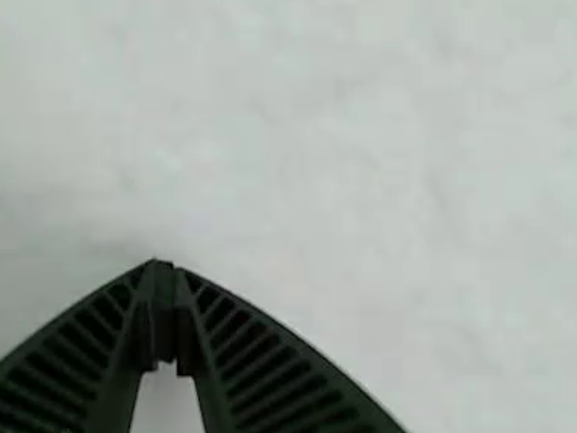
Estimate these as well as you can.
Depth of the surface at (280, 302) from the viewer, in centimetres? About 14.6 centimetres from the camera.
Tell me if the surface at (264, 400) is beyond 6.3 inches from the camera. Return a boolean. false
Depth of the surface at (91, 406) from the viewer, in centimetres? The surface at (91, 406) sits about 9.3 centimetres away.
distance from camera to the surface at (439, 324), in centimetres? Roughly 14.8 centimetres.
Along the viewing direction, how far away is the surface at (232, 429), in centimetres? Looks like 8.9 centimetres.
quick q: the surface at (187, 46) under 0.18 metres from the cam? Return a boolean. true
